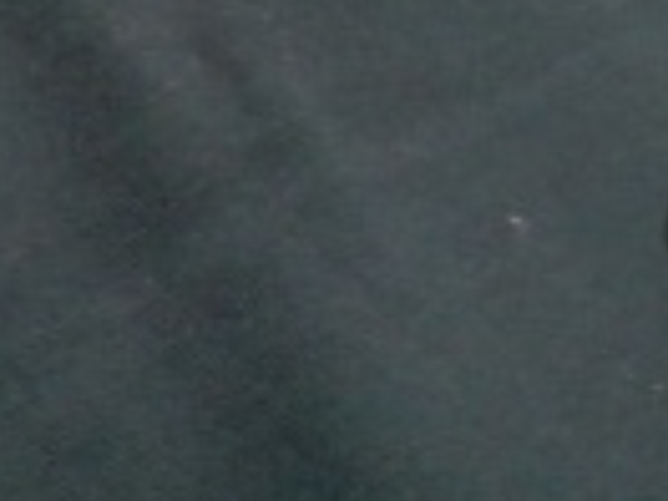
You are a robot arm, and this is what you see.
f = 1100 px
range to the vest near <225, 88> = 0.219 m.
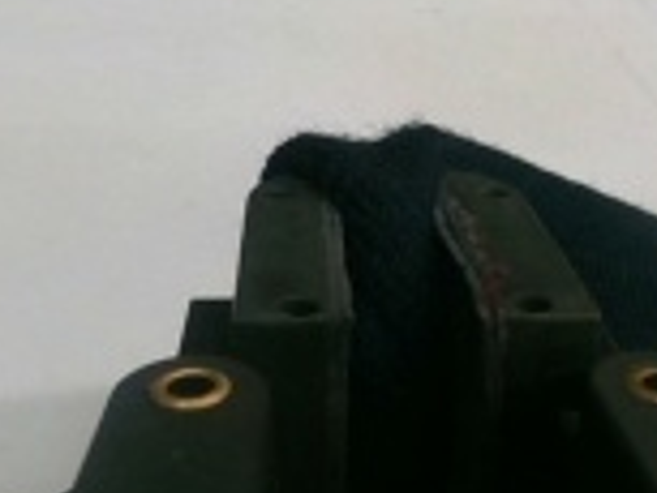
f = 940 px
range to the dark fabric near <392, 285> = 0.102 m.
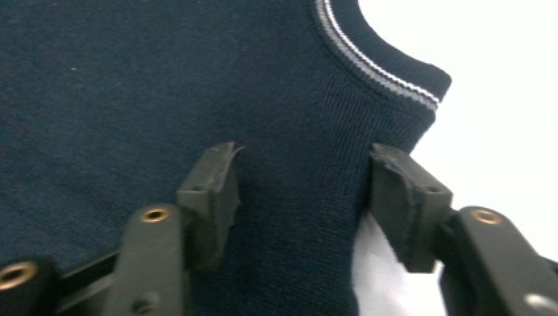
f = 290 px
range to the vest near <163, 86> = 0.111 m.
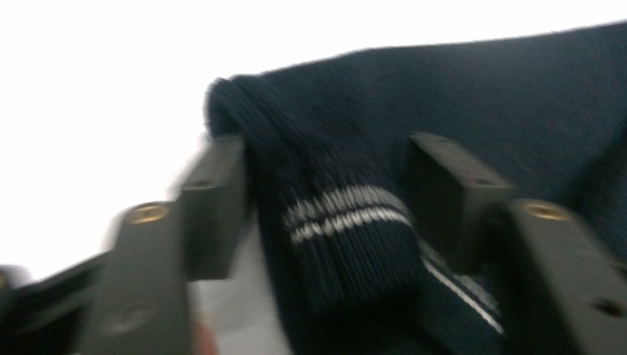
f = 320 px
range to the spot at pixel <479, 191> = 0.078 m.
